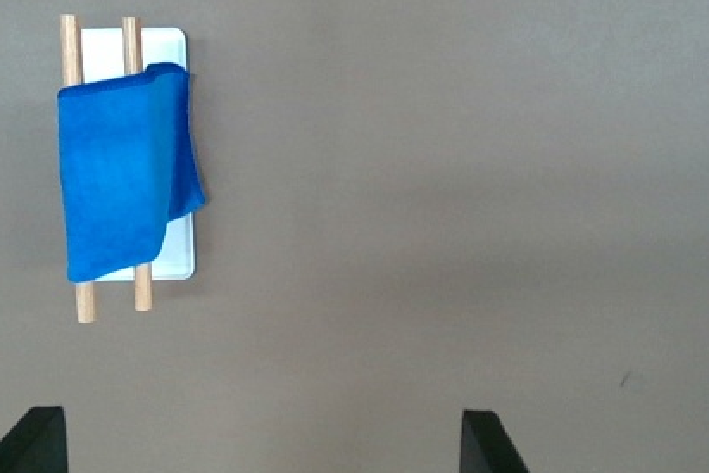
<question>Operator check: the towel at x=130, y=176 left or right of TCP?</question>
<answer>Should be left.</answer>
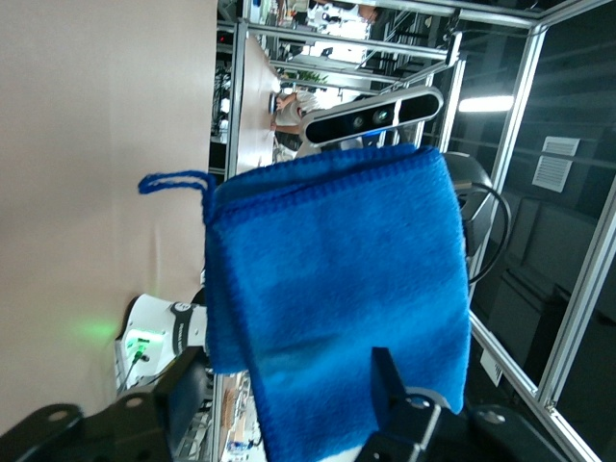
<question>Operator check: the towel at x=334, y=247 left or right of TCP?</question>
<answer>Should be right.</answer>
